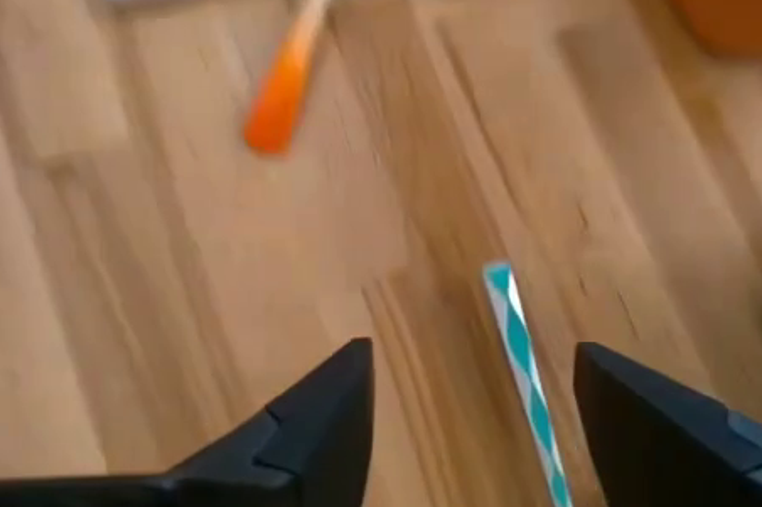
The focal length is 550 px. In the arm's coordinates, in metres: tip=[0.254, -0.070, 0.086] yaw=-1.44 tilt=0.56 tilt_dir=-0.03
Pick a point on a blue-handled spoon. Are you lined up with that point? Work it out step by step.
Blue-handled spoon: at (528, 369)
Spot straight below the gripper: (439, 366)
Offset right in the picture ≈ 0.034 m
Offset up in the picture ≈ -0.001 m
Picture right, in the arm's axes = (cos(yaw), sin(yaw)) = (cos(-1.44), sin(-1.44)) = (0.130, -0.991)
Picture up, in the arm's axes = (-sin(yaw), cos(yaw)) = (0.991, 0.130)
Move = offset right × picture right + offset up × picture up = 0.034 × (0.130, -0.991) + (-0.001) × (0.991, 0.130) = (0.003, -0.034) m
Goal = tip + move = (0.254, -0.070) + (0.003, -0.034) = (0.257, -0.104) m
Length of the move = √(0.003² + (-0.034)²) = 0.034 m
Lined up (within 0.02 m)? 0.034 ≥ 0.02, so no
